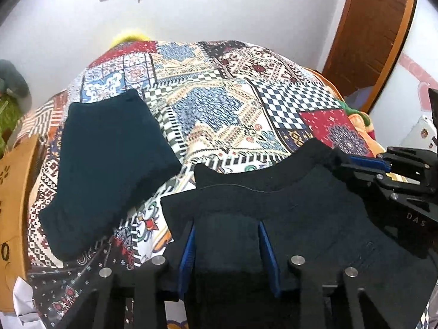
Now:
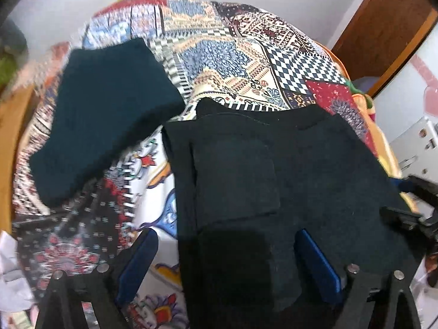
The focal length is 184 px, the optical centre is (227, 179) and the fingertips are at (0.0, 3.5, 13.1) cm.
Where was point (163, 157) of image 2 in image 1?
[164, 223]
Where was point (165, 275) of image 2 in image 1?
out of view
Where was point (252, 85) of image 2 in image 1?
[246, 132]
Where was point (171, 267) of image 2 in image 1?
[180, 323]
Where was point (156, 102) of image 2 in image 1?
[153, 164]
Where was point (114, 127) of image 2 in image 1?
[118, 188]
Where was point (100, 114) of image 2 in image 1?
[104, 173]
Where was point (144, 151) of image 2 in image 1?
[147, 214]
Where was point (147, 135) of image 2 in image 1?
[149, 196]
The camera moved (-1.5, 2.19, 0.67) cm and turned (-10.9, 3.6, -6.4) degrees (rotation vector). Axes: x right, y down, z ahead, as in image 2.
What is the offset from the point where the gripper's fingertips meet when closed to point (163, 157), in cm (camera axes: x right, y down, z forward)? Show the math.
Match in image 1: (164, 223)
Lens distortion: too large to triangulate
Depth by eye ≈ 15.8 cm
Right of the camera ≈ -5.8 cm
Down from the camera ≈ -2.0 cm
Offset = (right, down, depth) − fingertips = (-5.8, -2.0, 15.8) − (0.0, 3.5, 13.1) = (-5.8, -5.5, 2.7) cm
Between the fingers? no
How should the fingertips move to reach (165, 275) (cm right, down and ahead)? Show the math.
Match in image 1: out of view, so can't triangulate
Depth by eye ≈ 11.4 cm
Right of the camera ≈ -4.5 cm
Down from the camera ≈ 6.9 cm
Offset = (right, down, depth) − fingertips = (-4.5, 6.9, 11.4) − (0.0, 3.5, 13.1) = (-4.5, 3.4, -1.7) cm
Between the fingers? no
